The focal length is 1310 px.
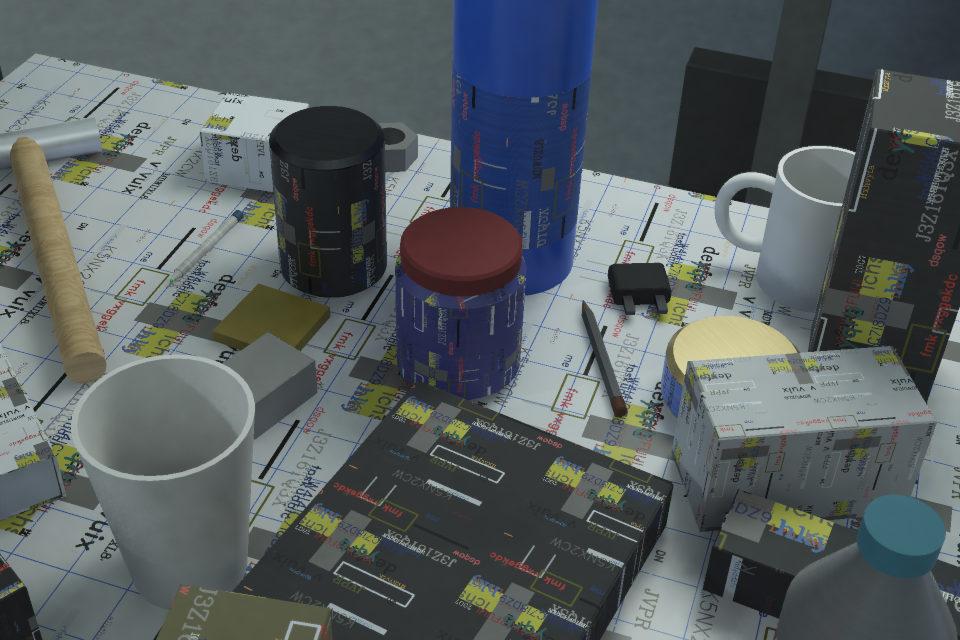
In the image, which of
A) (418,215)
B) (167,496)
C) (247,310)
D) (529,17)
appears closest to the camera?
(167,496)

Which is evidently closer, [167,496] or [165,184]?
[167,496]

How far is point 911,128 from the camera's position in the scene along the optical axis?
2.306 ft

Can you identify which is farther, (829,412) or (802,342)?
(802,342)

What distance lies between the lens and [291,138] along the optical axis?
83.2 centimetres

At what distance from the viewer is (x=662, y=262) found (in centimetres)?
92.6

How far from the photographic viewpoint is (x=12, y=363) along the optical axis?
825 mm

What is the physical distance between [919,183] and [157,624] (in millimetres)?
470

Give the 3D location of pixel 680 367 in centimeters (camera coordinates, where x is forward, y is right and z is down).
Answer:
(78.8, 12.1, 2.9)

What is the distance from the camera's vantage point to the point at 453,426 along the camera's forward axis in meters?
0.74

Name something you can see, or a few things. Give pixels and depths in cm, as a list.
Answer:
- cup (167, 438): 69.1 cm
- can (330, 200): 82.8 cm

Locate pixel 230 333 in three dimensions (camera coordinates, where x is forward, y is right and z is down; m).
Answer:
(0.840, -0.160, 0.009)

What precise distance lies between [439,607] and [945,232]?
13.71 inches

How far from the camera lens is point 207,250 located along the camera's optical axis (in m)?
0.91

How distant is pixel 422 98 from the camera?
282.0 cm

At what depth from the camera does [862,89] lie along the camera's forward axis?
236.1 cm

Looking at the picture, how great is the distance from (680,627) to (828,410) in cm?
14.1

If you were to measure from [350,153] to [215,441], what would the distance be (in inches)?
8.72
